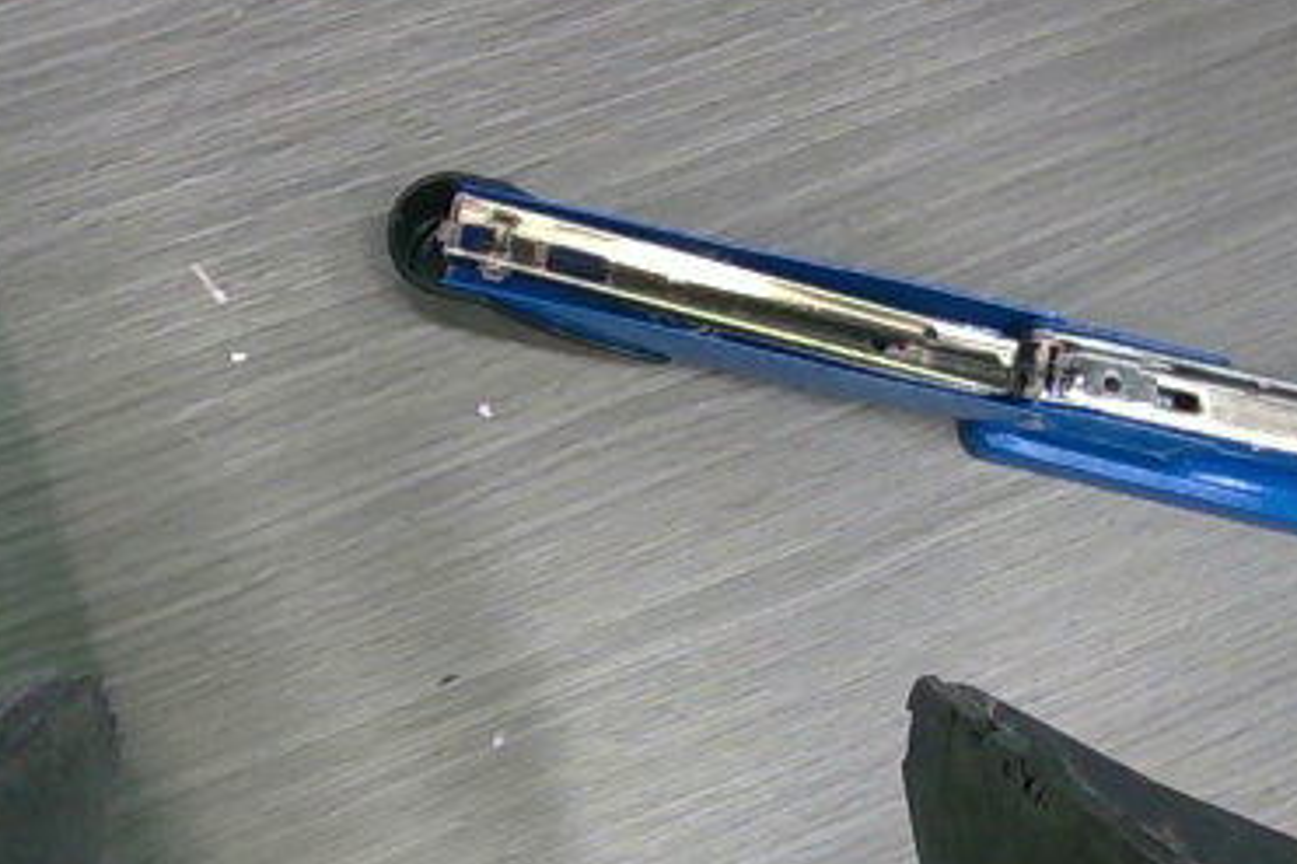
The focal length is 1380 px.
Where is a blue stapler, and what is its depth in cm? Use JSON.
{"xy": [1064, 397], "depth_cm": 29.6}
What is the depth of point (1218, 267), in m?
0.331
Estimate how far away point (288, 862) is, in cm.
29.3
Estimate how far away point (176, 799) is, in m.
0.292
